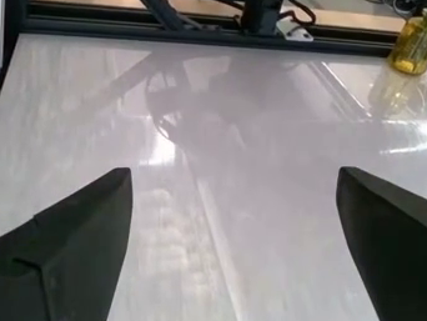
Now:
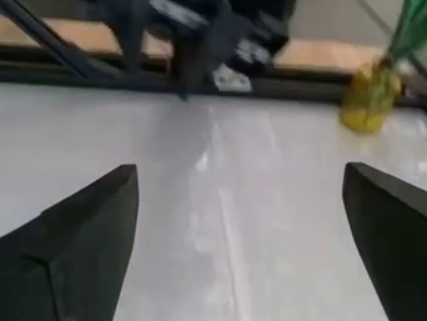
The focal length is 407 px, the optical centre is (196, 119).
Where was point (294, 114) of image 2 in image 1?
[350, 62]
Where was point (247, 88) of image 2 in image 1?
[310, 41]
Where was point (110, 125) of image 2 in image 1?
[208, 70]
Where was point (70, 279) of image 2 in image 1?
on the gripper
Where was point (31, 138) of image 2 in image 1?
[146, 79]
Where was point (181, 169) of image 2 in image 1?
[284, 101]
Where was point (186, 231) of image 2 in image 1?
[312, 144]
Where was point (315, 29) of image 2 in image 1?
hidden
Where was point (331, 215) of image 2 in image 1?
[414, 131]
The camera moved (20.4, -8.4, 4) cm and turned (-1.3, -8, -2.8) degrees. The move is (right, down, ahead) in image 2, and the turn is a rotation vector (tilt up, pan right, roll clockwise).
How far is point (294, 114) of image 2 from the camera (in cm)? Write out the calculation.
Same point in image 1: (350, 62)
Lens distortion: small
With the camera's turn undone = (350, 62) rotated by (1.3, 8, 2.8) degrees = (423, 58)
Parallax in x = 423 - 294 = 129 px
Pixels from centre = 423 - 196 = 227 px
Depth = (focal length × move right - pixels from centre × move ahead) / parallax = (407 × 20.4 - 227 × 4) / 129 = (8302.8 - 908) / 129 = 7394.8 / 129 = 57.3 cm
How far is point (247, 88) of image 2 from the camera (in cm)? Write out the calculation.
Same point in image 1: (310, 41)
Lens distortion: small
With the camera's turn undone = (310, 41) rotated by (1.3, 8, 2.8) degrees = (379, 34)
Parallax in x = 379 - 247 = 132 px
Pixels from centre = 379 - 196 = 183 px
Depth = (focal length × move right - pixels from centre × move ahead) / parallax = (407 × 20.4 - 183 × 4) / 132 = (8302.8 - 732) / 132 = 7570.8 / 132 = 57.4 cm
